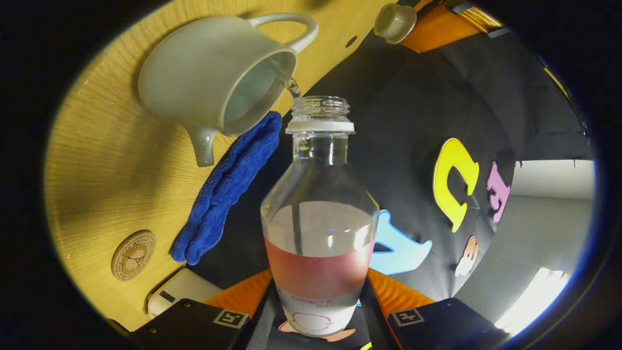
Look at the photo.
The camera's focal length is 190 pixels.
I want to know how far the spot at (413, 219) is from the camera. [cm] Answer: 47.9 centimeters, roughly.
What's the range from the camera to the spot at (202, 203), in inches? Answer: About 10.7 inches from the camera.
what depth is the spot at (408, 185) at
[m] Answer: About 0.473 meters.
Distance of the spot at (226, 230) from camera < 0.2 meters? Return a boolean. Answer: False
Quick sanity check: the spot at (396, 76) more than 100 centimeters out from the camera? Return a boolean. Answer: False
